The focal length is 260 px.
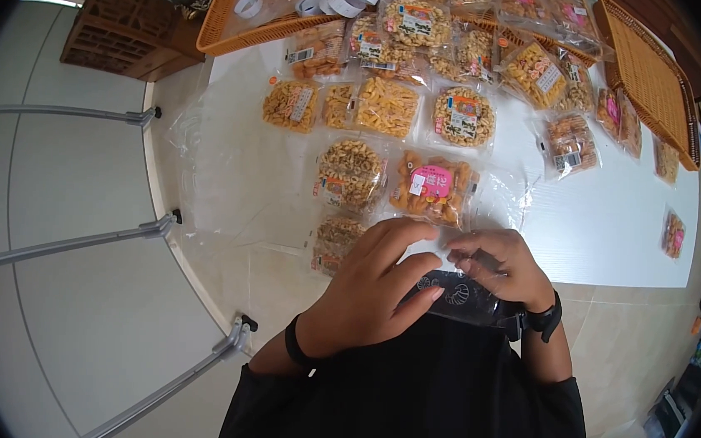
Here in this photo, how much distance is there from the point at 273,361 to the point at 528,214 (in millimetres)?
403

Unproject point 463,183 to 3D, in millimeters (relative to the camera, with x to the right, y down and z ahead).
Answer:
(127, -41, 268)

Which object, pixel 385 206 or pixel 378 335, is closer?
pixel 378 335

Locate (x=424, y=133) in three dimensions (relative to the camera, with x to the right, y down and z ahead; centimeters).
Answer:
(9.5, -11.0, 31.0)

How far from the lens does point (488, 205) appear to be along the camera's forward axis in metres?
0.299

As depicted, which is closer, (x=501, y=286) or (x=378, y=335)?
(x=378, y=335)

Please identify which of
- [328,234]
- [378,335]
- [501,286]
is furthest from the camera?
[328,234]

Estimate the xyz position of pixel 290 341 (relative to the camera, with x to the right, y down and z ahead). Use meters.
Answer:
(-0.067, 0.137, 0.260)

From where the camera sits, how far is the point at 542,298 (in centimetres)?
23.4

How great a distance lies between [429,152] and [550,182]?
177mm

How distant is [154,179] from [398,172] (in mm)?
1897

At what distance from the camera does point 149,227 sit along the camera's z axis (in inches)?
53.01

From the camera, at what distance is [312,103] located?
11.71 inches

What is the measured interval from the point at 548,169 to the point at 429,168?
0.595 feet

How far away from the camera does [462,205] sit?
270mm

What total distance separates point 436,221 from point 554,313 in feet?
0.661

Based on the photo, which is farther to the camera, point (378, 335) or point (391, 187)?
point (391, 187)

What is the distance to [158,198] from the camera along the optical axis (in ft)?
4.699

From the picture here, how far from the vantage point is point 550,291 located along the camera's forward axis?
23.8cm

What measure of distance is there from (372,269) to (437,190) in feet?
0.398

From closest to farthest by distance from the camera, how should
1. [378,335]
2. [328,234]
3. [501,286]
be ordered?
1. [378,335]
2. [501,286]
3. [328,234]

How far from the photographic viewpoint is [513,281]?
0.784 ft

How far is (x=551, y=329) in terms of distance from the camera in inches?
8.97
